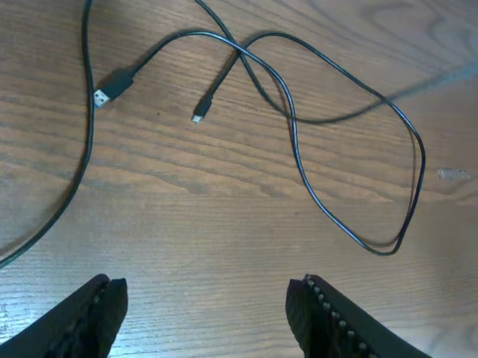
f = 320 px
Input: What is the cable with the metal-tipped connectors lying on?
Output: It is lying on a brown wooden surface.
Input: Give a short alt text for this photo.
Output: Dark cables on a wooden surface
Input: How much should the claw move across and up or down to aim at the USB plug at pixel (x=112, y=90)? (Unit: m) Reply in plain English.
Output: In the plane at right angles to the fingers, the tool must move to align with the USB plug at pixel (x=112, y=90) by 0.081 metres to the left and 0.019 metres up.
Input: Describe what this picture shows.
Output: Dark cables, with two metal-tipped connectors in view, lie loosely across a brown wood-grain surface, with two black gripper fingers at the bottom edge.
